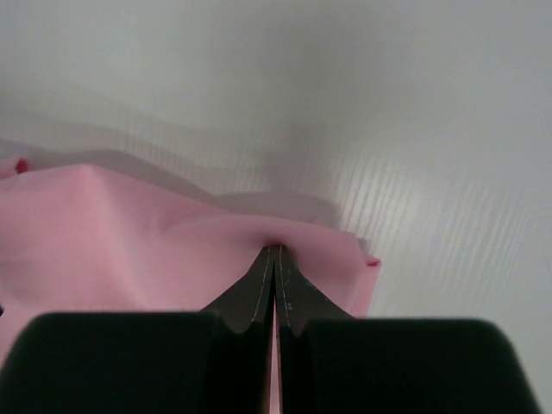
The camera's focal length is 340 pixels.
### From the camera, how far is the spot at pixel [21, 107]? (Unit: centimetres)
20 centimetres from the camera.

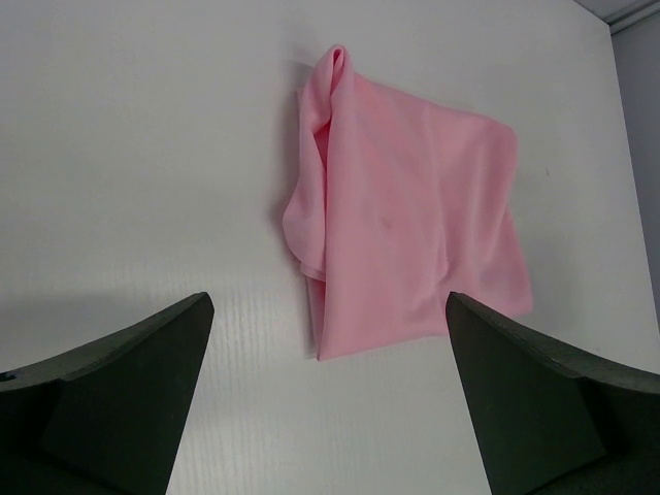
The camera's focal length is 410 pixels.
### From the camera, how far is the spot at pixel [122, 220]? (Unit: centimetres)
23 centimetres from the camera.

